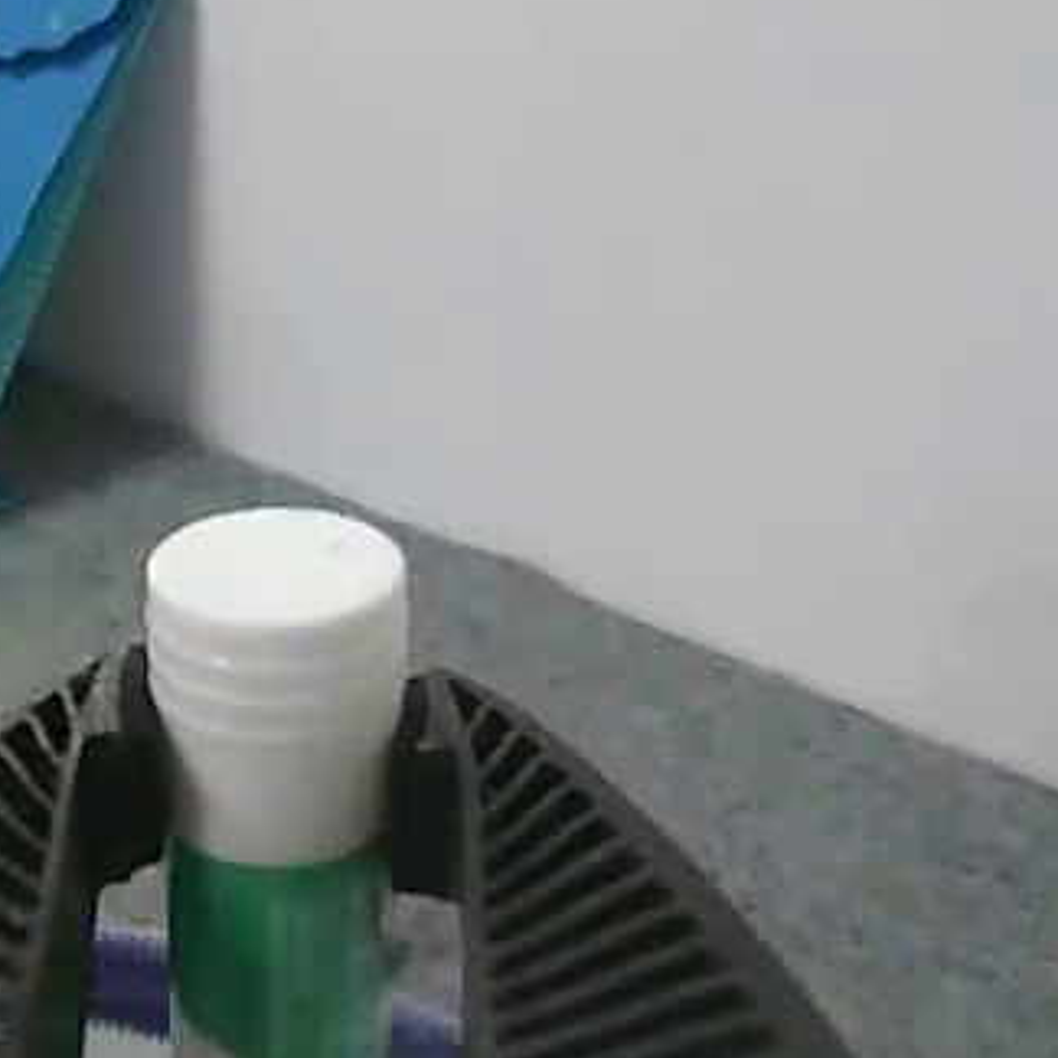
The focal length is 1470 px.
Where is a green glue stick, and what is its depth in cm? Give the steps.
Position in the image: (269, 605)
Endpoints: (171, 855), (380, 855)
Size in pixels = 380 - 171 = 209 px
Physical size ≈ 1.8 cm
Distance from the camera = focal length × physical size / size in pixels = 1470 × 1.8 / 209 = 12.7 cm
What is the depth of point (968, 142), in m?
0.422
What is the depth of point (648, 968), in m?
0.089
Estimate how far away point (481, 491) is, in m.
0.577
